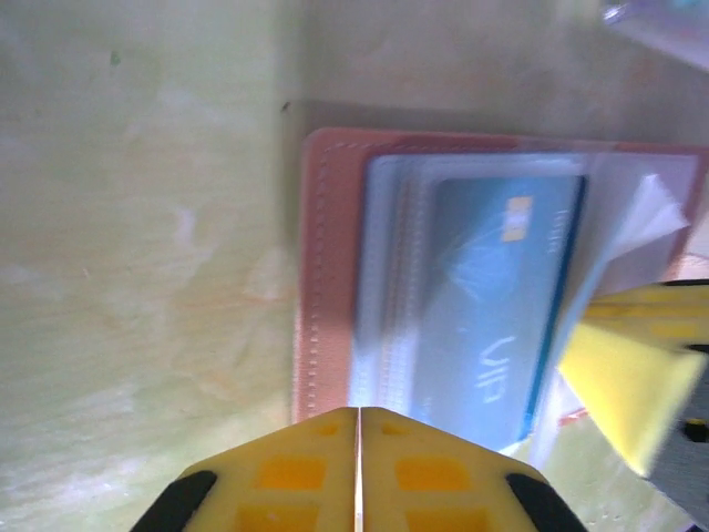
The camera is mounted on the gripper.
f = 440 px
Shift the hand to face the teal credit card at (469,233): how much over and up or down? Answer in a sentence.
Before approaching the teal credit card, the arm must first move 0.025 m right and 0.029 m up.
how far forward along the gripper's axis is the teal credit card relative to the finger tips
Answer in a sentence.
In the gripper's forward direction, the gap from the tips to the teal credit card measures 0.024 m.
